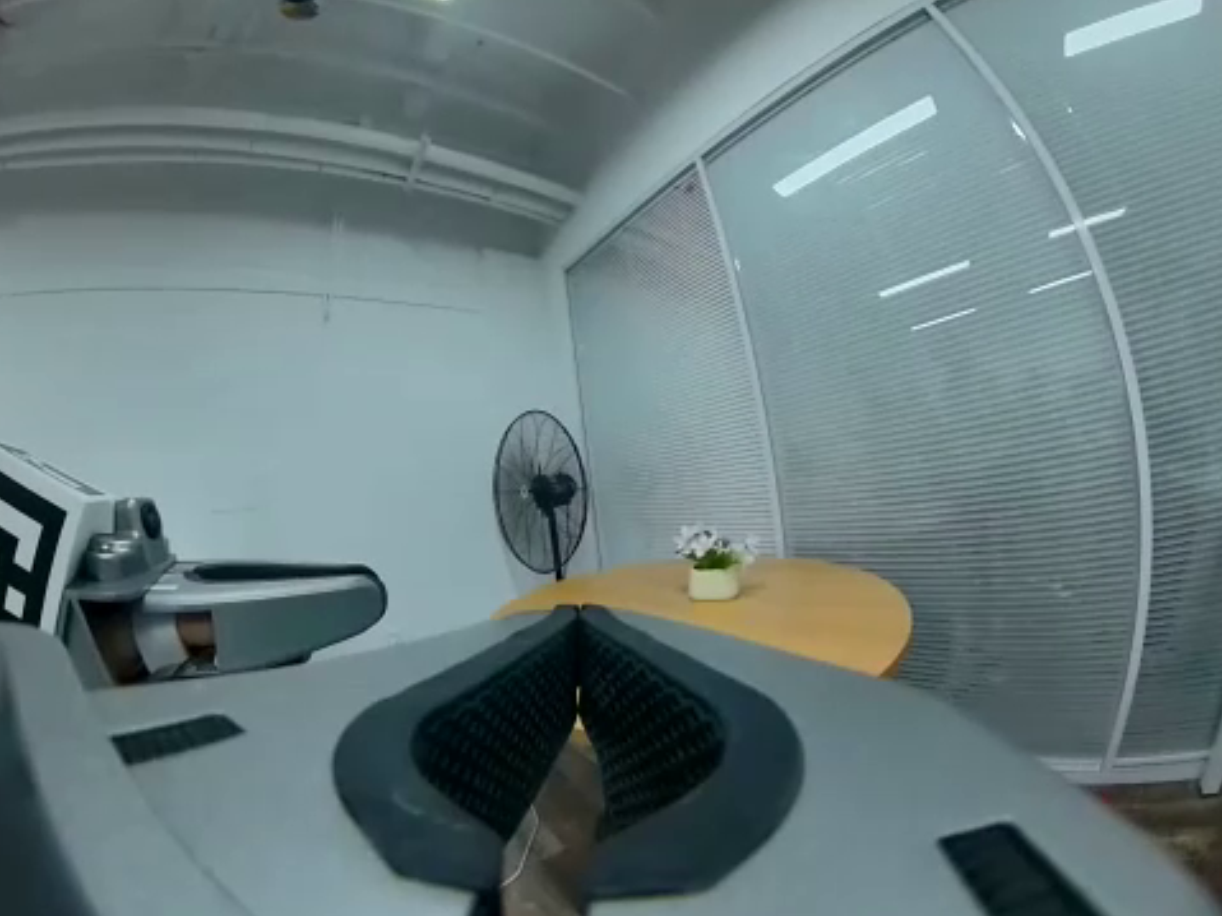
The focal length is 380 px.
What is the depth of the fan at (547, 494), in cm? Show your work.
Actual size: about 42.7 cm
Endpoints: (496, 494), (585, 494)
Size in the image = 585 - 496 = 89 px
Distance from the camera = focal length * actual size / size in the image = 380 * 42.7 / 89 = 182.3 cm
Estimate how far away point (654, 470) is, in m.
1.739
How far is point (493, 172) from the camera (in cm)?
185.1
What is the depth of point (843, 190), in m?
1.029
